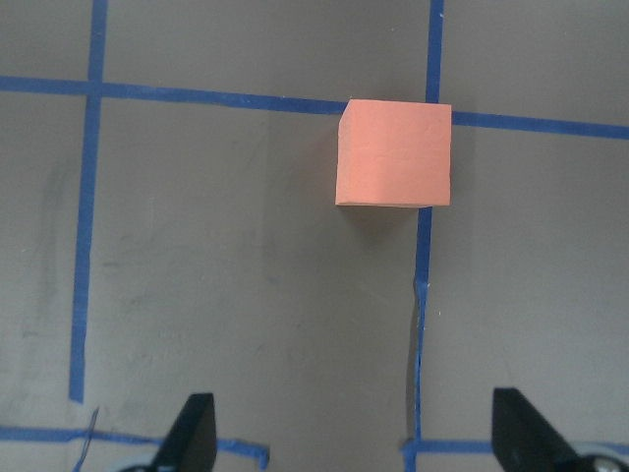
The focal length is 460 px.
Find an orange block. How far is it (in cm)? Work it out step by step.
Position in the image: (394, 143)
Edge pixels: (392, 205), (395, 102)
Size in the image = sqrt((395 - 392)^2 + (205 - 102)^2) = 103 px
True size: about 6.0 cm
Depth = focal length * true size / size in the image = 460 * 6.0 / 103 = 26.8 cm
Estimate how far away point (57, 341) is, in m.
0.314
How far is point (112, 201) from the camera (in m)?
0.315
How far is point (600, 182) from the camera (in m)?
0.339
